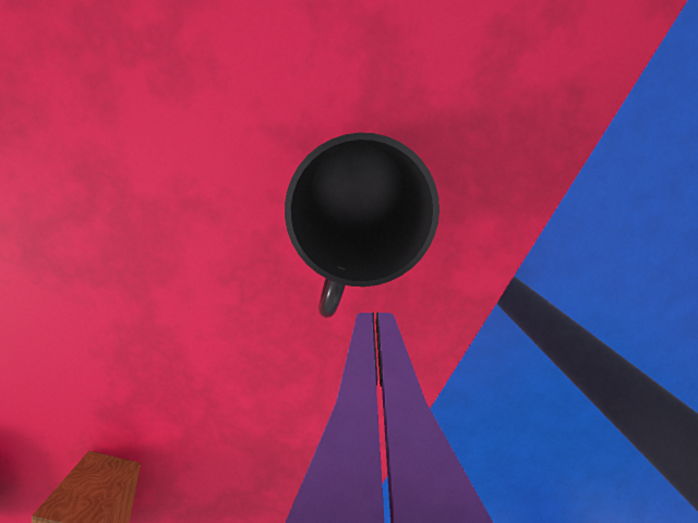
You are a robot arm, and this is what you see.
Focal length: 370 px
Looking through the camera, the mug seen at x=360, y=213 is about 27cm away.
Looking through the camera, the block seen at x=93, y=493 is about 30cm away.
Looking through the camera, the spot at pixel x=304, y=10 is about 24cm away.
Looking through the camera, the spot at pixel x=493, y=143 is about 26cm away.
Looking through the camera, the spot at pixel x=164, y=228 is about 28cm away.
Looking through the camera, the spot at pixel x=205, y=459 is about 34cm away.
